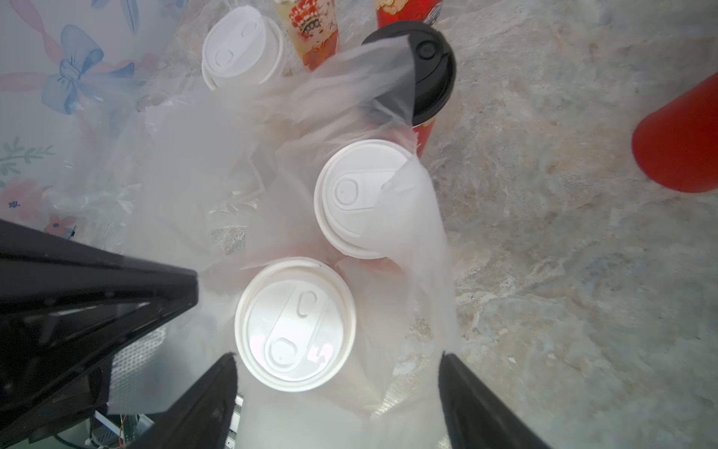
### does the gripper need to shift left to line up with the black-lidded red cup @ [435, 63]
no

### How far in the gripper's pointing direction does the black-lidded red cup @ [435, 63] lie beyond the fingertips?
17.6 cm along the approach axis.

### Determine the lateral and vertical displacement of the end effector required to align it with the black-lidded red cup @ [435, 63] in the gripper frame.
The gripper should go 7.3 cm right and 10.6 cm up.

